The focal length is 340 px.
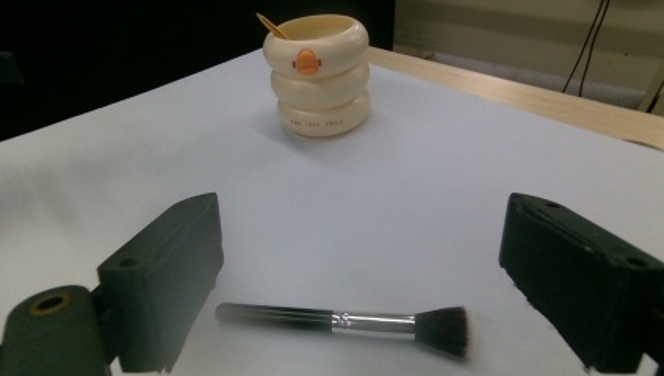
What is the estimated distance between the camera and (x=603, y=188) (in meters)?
0.26

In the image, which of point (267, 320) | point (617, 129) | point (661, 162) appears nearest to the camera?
point (267, 320)

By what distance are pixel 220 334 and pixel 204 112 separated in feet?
1.03

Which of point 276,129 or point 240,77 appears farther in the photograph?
point 240,77

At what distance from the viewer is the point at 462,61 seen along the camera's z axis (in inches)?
57.87

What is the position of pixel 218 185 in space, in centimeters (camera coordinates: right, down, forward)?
(-10.5, -0.1, 31.7)

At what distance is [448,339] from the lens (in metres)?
0.18

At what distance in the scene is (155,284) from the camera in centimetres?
6.4

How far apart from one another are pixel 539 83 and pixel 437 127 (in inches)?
49.51

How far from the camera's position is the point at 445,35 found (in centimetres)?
146.3

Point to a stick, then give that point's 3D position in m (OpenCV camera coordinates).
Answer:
[273,27], at (-0.054, -0.148, 0.315)

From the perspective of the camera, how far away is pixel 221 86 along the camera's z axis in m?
0.50

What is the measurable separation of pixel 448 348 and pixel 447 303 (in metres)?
0.03

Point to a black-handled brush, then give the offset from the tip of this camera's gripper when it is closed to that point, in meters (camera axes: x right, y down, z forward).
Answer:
[345,321], offset (-0.001, 0.070, 0.081)

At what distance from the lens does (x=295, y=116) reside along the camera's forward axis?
34.4cm

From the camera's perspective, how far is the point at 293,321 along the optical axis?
0.20m

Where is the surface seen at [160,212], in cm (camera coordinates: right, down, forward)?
(-15.0, 2.2, 29.7)

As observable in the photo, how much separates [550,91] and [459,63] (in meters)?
1.18

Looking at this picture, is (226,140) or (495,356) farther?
(226,140)

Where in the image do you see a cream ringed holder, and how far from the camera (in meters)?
[318, 74], 0.304 meters
